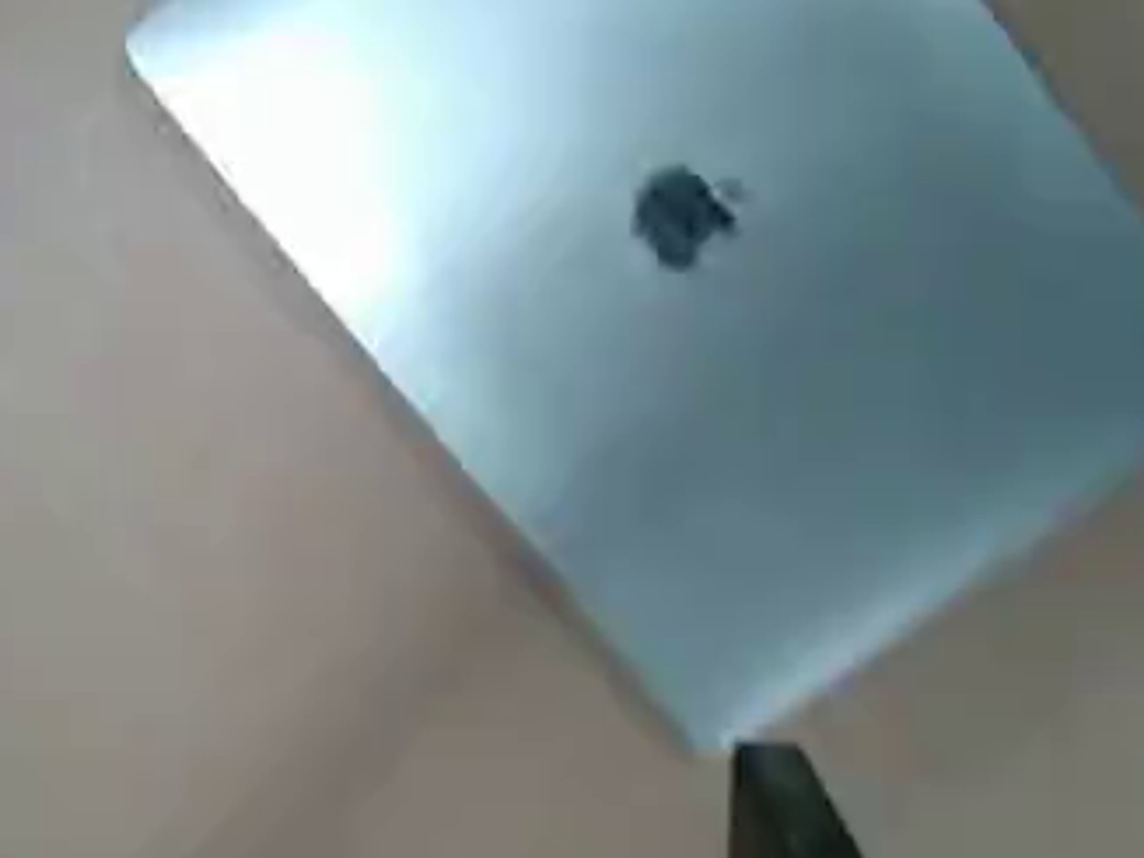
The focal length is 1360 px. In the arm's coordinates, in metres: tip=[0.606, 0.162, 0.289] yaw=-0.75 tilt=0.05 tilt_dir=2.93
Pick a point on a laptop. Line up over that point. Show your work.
Laptop: at (687, 162)
Where the gripper would land: (442, 341)
Gap right in the image ≈ 0.076 m
Gap up in the image ≈ 0.057 m
Image right, in the arm's axes = (cos(yaw), sin(yaw)) = (cos(-0.75), sin(-0.75)) = (0.732, -0.682)
Image up, in the arm's axes = (-sin(yaw), cos(yaw)) = (0.682, 0.732)
Move = gap right * image right + gap up * image up = 0.076 * (0.732, -0.682) + 0.057 * (0.682, 0.732) = (0.095, -0.010) m
Goal = tip + move = (0.606, 0.162) + (0.095, -0.010) = (0.701, 0.152) m
Length of the move = sqrt(0.095^2 + (-0.010)^2) = 0.096 m
Lined up already (within 0.02 m)? 0.096 >= 0.02, so no
